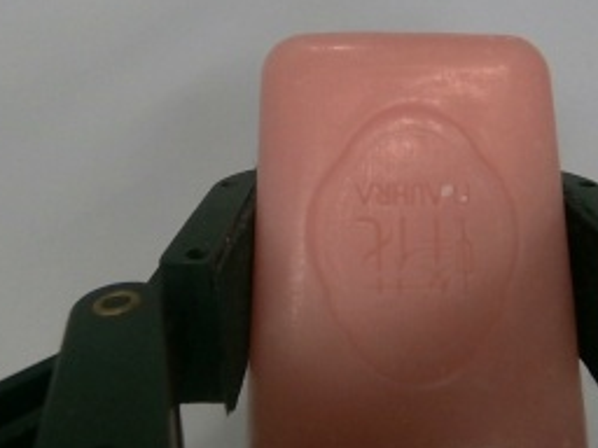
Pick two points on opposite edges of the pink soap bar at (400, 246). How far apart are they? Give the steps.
Physical span: about 4.9 cm
Edge pixels: (258, 246), (566, 246)
Span in the image = 566 - 258 = 308 px
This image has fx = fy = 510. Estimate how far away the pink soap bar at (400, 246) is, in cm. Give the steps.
Depth = focal length * physical span / span in the image = 510 * 4.9 / 308 = 8.1 cm
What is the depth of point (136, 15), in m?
0.165
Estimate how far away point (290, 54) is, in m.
0.086
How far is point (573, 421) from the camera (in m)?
0.075
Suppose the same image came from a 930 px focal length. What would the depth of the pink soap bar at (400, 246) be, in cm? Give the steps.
Depth = focal length * physical span / span in the image = 930 * 4.9 / 308 = 14.8 cm
